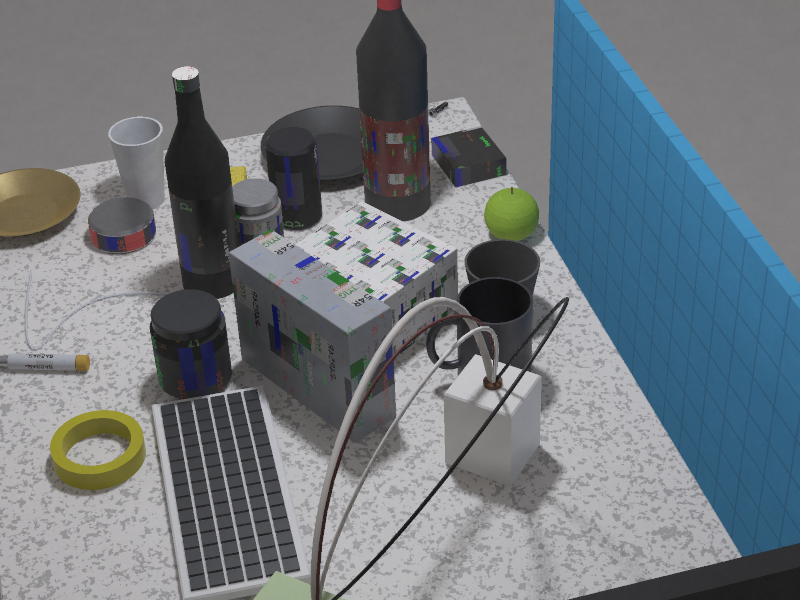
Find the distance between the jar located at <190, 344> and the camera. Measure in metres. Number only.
1.83
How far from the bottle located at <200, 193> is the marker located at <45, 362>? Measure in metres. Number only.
0.27
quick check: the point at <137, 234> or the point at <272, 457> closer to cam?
point at <272, 457>
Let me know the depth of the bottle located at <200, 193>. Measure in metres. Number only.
1.93
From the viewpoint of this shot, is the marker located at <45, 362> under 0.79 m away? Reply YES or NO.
NO.
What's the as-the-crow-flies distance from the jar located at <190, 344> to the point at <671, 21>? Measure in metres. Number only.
2.61
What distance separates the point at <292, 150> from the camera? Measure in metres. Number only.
2.06
